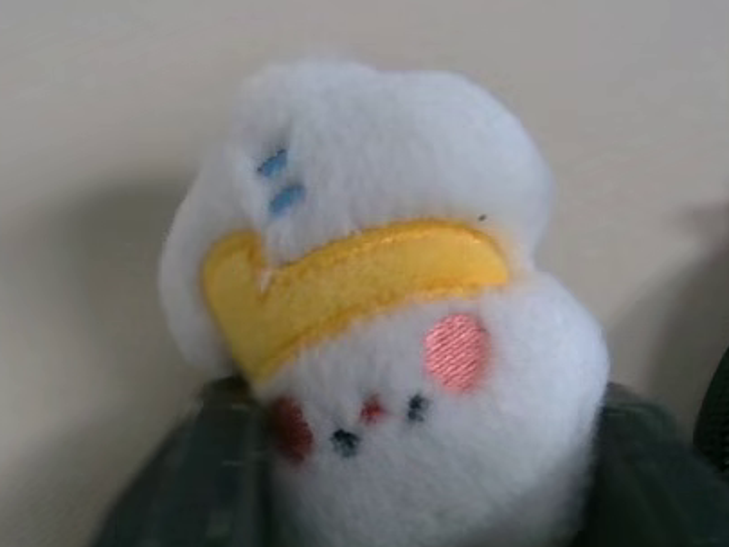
From where the camera sits, does the spot at (483,533) lie nearer than the spot at (45,376)? (Y/N) Y.
Tell me the distance from the viewpoint to the spot at (83,385). Round it. 10 cm.
Is the spot at (697,252) nearer the camera than the spot at (170,522), or is it the reverse? The spot at (170,522).
dist the spot at (170,522) to the spot at (465,423)? Round it. 3 cm.
Is the spot at (465,423) in excess of 10 cm from the lens? (Y/N) N.
Estimate the distance between the camera and the spot at (267,531). Round it. 8 cm.
How far are the spot at (267,531) and the spot at (83,385) from each other? Round it. 4 cm.
how far is it the spot at (697,252) to the spot at (483,533)
Round it. 9 cm.
